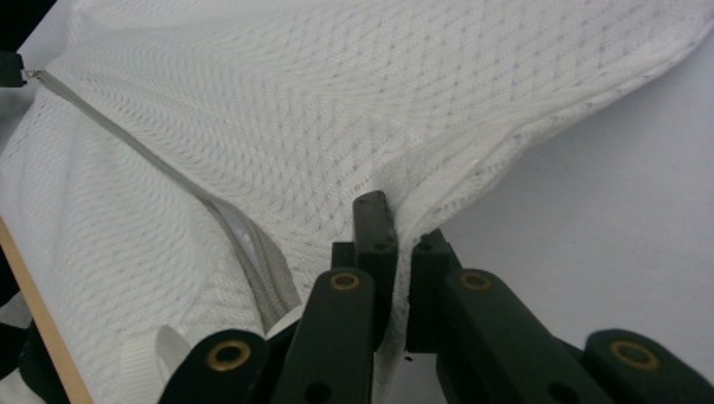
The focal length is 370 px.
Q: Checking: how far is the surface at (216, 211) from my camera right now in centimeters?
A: The surface at (216, 211) appears at a camera distance of 17.6 centimetres.
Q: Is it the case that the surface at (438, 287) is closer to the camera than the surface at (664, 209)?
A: Yes.
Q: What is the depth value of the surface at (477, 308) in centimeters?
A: The camera sees the surface at (477, 308) at a depth of 6.3 centimetres.
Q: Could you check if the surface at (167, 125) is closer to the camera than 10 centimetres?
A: No.
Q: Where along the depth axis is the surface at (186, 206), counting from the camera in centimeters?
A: From the lens, the surface at (186, 206) is about 18.5 centimetres away.
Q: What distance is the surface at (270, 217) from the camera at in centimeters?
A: The estimated depth of the surface at (270, 217) from the camera is 16.0 centimetres.
